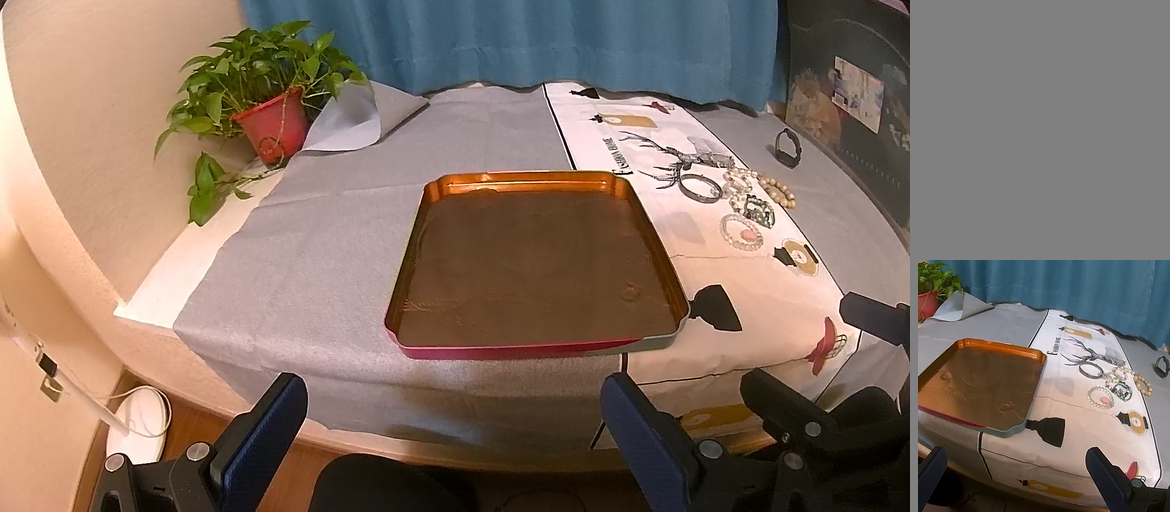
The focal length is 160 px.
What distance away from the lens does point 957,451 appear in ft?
0.864

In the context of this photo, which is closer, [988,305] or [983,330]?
[983,330]

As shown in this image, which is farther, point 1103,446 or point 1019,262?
point 1019,262

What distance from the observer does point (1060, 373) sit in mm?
372

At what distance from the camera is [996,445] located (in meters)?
0.224

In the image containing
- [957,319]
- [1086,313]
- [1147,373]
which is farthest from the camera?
[1086,313]

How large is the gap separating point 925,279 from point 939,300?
136 mm

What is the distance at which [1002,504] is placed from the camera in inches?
20.79

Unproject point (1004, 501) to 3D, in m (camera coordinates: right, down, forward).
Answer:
(-0.145, 0.475, 0.540)

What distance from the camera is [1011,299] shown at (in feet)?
2.409

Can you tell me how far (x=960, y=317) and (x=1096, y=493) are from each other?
73.9 centimetres

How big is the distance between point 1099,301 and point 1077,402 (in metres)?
0.517

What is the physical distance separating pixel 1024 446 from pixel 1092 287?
64.2 cm

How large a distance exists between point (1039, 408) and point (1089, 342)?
0.362 m

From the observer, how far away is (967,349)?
40.7 cm

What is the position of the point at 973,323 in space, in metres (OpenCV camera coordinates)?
(-0.260, -0.248, 0.559)

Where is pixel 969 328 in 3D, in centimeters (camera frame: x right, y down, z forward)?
(-25.5, -21.1, 51.7)

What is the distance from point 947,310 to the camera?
59.7 centimetres

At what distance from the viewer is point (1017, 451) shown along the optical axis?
0.725ft

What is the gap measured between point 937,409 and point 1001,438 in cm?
13.2

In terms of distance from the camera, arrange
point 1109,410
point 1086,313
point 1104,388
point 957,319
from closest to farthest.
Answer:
1. point 1109,410
2. point 1104,388
3. point 957,319
4. point 1086,313

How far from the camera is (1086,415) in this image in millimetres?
288

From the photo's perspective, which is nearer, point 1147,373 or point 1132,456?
point 1132,456
